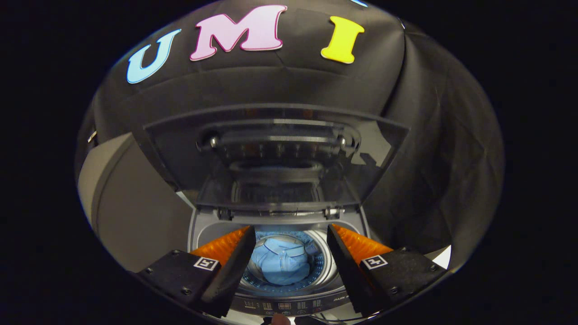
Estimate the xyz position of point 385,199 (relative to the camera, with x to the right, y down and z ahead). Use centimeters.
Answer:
(56.2, 21.4, 74.1)

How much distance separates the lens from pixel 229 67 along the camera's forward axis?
15.35 inches

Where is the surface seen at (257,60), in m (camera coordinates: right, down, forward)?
(-0.129, -0.460, 0.394)

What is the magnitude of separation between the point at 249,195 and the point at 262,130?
0.139 meters

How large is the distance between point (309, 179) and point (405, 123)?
2.212 ft

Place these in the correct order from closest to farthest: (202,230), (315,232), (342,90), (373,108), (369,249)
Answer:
(369,249)
(202,230)
(315,232)
(342,90)
(373,108)

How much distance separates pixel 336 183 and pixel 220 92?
1.883 ft

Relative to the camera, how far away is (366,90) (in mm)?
550

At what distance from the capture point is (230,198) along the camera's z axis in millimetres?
243

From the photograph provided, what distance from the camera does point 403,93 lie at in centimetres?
47.5

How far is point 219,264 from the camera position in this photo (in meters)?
0.070

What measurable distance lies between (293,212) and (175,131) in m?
0.257

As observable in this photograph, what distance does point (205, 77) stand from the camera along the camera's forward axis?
0.393 meters

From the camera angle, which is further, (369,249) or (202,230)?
(202,230)

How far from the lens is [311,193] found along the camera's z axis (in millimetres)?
247

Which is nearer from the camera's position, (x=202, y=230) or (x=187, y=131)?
(x=187, y=131)

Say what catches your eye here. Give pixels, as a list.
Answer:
- upright lid (275,153)
- washing machine (289,289)

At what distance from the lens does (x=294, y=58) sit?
412 mm
